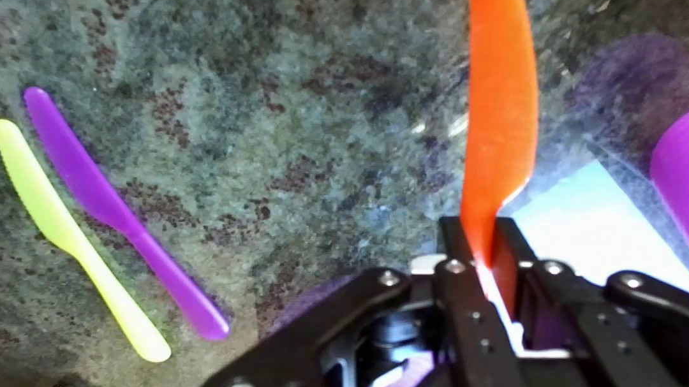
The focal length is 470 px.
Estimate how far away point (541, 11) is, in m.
0.200
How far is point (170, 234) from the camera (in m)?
0.264
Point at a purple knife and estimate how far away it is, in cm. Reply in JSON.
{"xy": [128, 222], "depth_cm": 25.5}
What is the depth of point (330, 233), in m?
0.263
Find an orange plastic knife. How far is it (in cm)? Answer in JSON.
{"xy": [501, 85], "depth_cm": 14.6}
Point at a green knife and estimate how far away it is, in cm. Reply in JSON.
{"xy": [68, 237], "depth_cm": 26.1}
